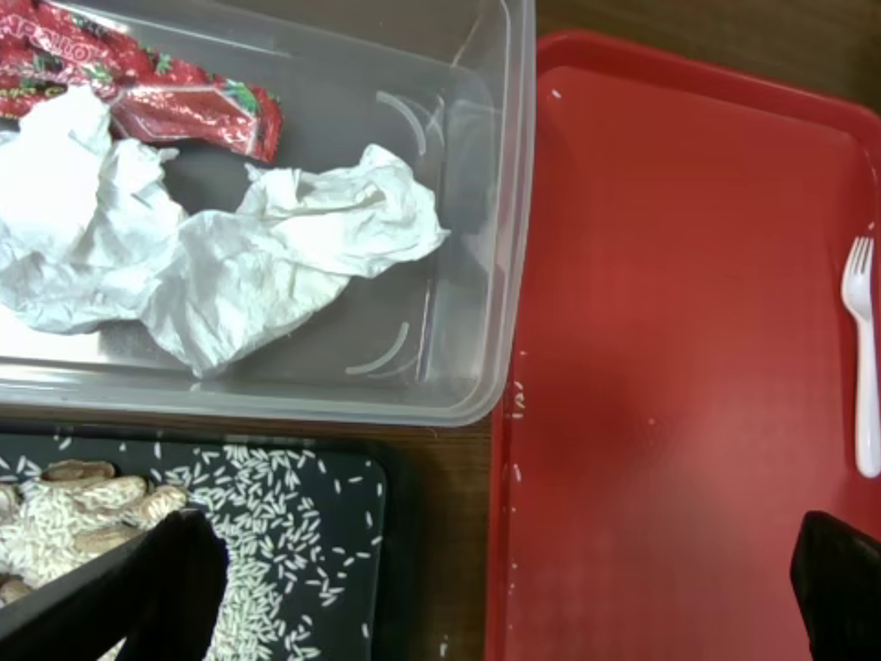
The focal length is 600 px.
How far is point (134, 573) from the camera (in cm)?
7.4
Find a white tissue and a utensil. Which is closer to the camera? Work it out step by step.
White tissue: at (50, 208), depth ~ 23.6 cm
Utensil: at (858, 274), depth ~ 39.9 cm
Comparison: 23.6 < 39.9
Closer to the camera: white tissue
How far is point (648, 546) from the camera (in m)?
0.335
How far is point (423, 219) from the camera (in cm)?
26.5
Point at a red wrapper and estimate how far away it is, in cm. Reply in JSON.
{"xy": [21, 48], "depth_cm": 24.8}
